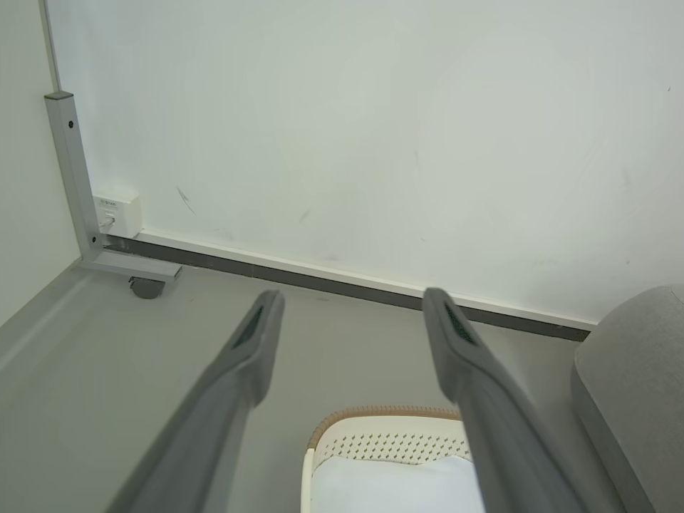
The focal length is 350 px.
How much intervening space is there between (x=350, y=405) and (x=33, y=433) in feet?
1.59

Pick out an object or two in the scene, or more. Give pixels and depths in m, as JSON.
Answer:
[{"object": "basket", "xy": [387, 442], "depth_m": 0.482}]

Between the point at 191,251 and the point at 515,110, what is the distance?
0.74 metres

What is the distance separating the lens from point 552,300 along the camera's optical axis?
848 mm

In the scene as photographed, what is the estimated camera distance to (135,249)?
0.82 metres

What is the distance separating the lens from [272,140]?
2.288 feet

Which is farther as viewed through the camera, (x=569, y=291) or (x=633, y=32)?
(x=569, y=291)

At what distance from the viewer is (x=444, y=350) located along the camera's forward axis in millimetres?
85

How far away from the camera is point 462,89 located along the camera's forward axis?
628 millimetres

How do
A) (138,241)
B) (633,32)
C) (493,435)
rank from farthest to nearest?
(138,241) → (633,32) → (493,435)

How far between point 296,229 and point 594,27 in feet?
2.14

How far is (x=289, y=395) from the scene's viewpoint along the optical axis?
615mm

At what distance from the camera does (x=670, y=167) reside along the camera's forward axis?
2.183 feet

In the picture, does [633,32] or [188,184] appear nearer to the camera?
[633,32]

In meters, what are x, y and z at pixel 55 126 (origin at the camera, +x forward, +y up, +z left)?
(0.553, 0.209, 0.459)

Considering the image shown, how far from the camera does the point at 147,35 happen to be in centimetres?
61.6

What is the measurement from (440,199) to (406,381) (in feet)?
1.25

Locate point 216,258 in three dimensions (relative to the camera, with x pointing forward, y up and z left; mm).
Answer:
(839, -7, 300)
